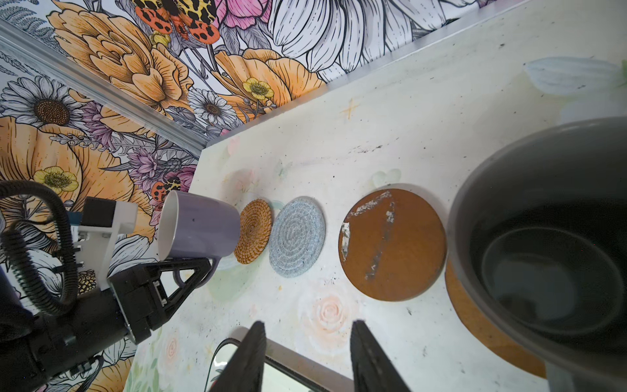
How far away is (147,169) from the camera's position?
62.7 cm

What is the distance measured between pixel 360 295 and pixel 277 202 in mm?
199

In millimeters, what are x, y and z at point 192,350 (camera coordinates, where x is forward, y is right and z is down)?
(396, -207, 241)

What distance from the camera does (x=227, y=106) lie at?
0.542 metres

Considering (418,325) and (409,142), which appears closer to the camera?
(418,325)

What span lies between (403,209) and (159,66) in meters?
0.552

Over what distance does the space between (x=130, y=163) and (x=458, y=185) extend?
0.744 metres

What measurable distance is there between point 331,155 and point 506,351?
26.3 centimetres

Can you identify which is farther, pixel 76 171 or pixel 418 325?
pixel 76 171

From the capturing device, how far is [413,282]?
20.1cm

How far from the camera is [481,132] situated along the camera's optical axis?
0.214 meters

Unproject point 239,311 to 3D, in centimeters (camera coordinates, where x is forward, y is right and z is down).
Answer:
(35.0, -10.8, 15.5)

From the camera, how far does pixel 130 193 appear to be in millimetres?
597

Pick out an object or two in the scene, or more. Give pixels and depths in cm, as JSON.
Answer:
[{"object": "tan woven coaster", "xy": [254, 230], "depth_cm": 38.2}]

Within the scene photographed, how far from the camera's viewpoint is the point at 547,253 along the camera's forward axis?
0.152 meters

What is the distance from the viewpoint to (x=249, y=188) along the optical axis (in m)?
0.444

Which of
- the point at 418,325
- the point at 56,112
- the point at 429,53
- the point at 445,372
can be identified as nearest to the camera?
the point at 445,372

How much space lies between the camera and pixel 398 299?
205mm
